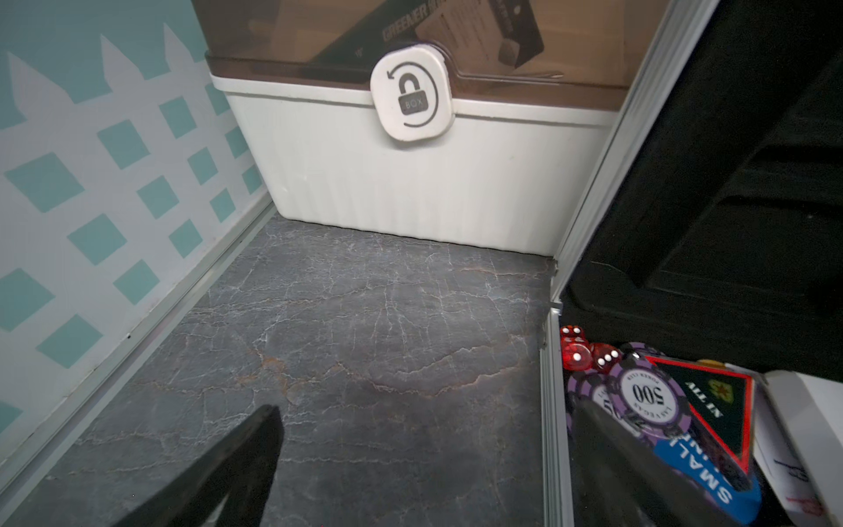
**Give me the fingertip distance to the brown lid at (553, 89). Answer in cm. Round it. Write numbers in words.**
eighteen centimetres

